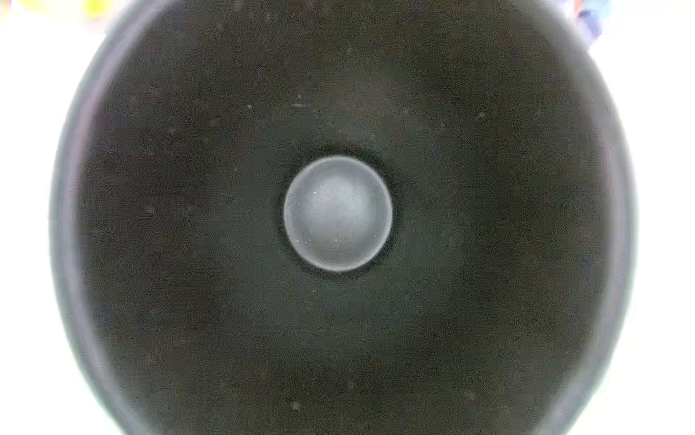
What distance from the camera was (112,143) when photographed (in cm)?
5.6

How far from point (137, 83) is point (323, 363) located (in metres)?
0.086

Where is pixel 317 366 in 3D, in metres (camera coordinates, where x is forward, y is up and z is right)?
(0.076, -0.047, -0.007)

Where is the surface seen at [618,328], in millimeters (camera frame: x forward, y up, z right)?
(48, -23, 55)

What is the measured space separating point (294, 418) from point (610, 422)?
0.207 m

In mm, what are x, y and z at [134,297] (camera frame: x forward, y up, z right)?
(58, -21, -49)

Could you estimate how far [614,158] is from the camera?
5.2 centimetres

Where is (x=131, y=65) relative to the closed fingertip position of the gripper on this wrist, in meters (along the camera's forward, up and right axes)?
(-0.042, 0.079, -0.044)

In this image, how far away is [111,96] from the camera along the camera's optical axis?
0.053 metres

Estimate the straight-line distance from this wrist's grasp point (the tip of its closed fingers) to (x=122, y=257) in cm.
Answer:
7.3

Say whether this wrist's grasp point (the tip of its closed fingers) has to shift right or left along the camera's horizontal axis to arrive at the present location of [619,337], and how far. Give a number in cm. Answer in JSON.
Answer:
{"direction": "right", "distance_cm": 5.6}

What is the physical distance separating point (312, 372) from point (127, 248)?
0.059 m

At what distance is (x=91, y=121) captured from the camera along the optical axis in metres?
0.052

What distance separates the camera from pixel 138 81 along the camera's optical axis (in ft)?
0.180

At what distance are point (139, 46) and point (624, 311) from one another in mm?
112

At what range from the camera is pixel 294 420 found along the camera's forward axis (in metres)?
0.059

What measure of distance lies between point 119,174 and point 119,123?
1.1 centimetres

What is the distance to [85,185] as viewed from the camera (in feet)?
0.173

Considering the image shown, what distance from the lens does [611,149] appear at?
0.170 feet

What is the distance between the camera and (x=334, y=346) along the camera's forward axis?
8.2 centimetres

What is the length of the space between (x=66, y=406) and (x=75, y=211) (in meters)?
0.176
